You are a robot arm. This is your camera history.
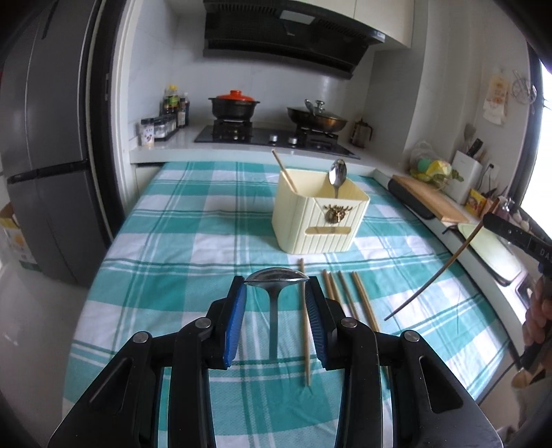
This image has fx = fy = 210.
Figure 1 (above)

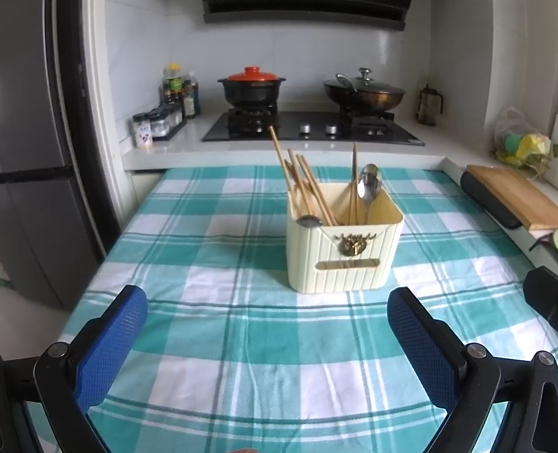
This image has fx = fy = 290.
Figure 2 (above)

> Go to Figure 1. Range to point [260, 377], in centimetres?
21.3 cm.
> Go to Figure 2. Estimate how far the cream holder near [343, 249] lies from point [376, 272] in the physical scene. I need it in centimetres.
8.0 cm.
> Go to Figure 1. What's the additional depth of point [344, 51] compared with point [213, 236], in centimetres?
43.2 cm.
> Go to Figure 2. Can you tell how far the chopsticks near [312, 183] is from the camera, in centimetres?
46.2 cm.
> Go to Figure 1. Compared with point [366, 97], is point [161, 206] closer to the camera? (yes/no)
Yes.
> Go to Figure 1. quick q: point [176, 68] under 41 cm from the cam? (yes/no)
No.
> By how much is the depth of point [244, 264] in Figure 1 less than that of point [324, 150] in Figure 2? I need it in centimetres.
43.8 cm.
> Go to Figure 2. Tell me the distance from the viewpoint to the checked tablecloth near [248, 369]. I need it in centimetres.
32.8 cm.
